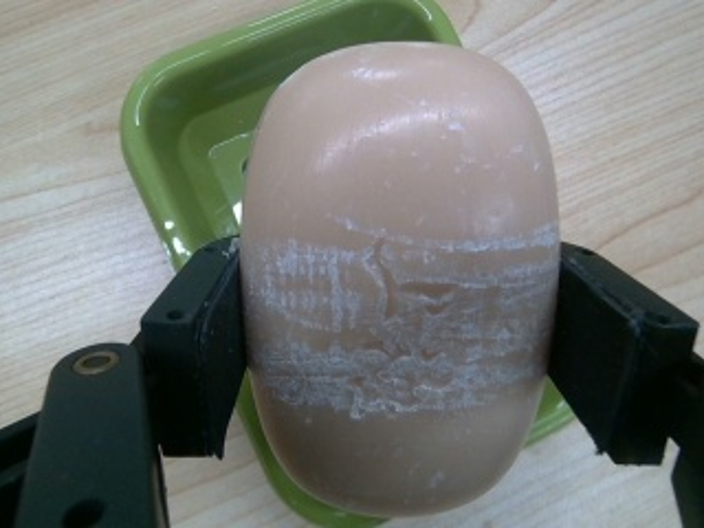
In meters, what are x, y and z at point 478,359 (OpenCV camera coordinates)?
(0.019, 0.014, 0.072)

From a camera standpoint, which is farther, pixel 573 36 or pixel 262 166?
pixel 573 36

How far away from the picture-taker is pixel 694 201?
169mm

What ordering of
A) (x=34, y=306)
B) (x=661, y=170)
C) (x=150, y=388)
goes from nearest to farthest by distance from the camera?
(x=150, y=388)
(x=34, y=306)
(x=661, y=170)

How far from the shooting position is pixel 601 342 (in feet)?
0.230

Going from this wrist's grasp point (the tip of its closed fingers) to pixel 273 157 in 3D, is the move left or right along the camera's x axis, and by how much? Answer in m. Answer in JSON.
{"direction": "left", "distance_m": 0.019}

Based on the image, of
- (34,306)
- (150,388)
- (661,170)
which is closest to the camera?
(150,388)

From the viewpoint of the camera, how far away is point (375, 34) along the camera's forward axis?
13.1 centimetres

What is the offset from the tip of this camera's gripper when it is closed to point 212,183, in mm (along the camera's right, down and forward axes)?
(-48, -31, 23)

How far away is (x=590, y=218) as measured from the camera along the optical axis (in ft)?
0.540

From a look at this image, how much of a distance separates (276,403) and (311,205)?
0.034 meters

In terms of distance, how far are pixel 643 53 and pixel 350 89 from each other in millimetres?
157

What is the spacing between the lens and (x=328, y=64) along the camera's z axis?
6.9 centimetres

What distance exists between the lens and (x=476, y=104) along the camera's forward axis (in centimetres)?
6.6

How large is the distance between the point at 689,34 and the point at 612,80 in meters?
0.035

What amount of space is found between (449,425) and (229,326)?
38mm

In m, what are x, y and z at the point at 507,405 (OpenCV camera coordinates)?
(0.025, 0.023, 0.077)

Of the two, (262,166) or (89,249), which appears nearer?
(262,166)

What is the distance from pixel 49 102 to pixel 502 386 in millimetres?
157

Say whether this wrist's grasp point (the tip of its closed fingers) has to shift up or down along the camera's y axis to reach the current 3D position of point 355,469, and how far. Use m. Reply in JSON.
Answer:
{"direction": "down", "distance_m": 0.026}

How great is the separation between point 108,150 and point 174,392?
0.113 meters

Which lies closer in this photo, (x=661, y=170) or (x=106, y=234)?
(x=106, y=234)

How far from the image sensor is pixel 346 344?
0.070 meters

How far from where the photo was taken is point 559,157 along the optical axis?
0.165m

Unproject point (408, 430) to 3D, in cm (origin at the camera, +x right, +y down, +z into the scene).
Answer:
(0.9, 2.6, 7.5)

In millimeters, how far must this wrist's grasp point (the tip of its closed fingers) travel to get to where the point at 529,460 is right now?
87

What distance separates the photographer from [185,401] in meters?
0.065
